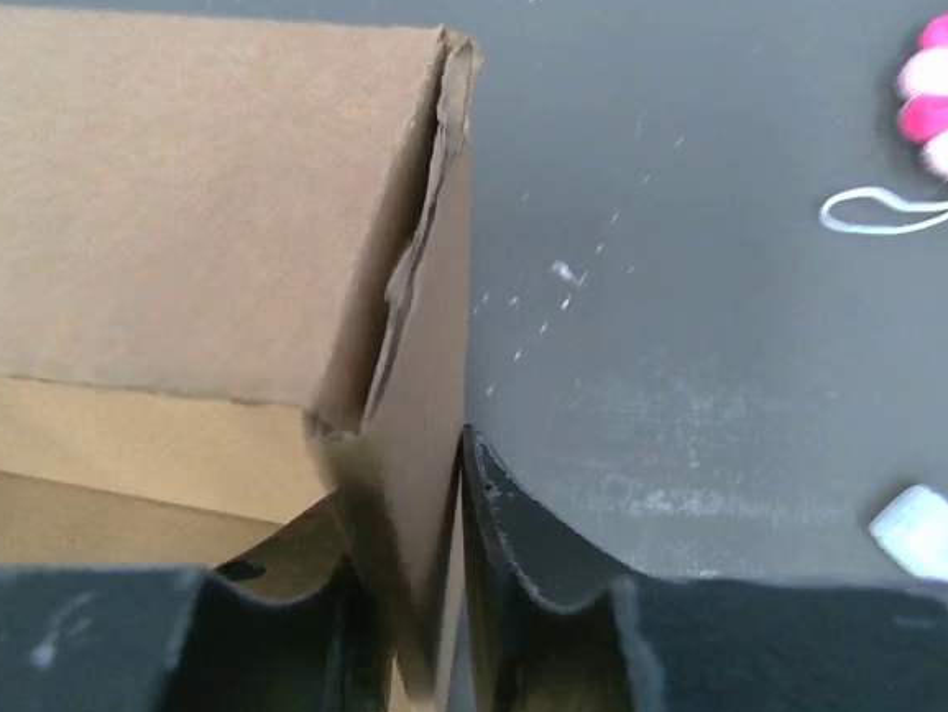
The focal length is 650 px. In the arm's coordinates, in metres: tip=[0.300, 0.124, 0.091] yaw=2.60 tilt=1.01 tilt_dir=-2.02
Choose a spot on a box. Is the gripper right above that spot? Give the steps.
Box: at (196, 252)
Going straight down, the gripper lands at: (434, 445)
Error right in the picture ~ -0.016 m
Error up in the picture ~ 0.022 m
Picture right, in the arm's axes = (cos(yaw), sin(yaw)) = (cos(2.60), sin(2.60)) = (-0.857, 0.516)
Picture up, in the arm's axes = (-sin(yaw), cos(yaw)) = (-0.516, -0.857)
Move = error right * picture right + error up * picture up = -0.016 * (-0.857, 0.516) + 0.022 * (-0.516, -0.857) = (0.002, -0.027) m
Goal = tip + move = (0.300, 0.124) + (0.002, -0.027) = (0.302, 0.097) m
Length of the move = sqrt(0.002**2 + (-0.027)**2) = 0.027 m
Lined up (within 0.02 m)? 0.027 >= 0.02, so no
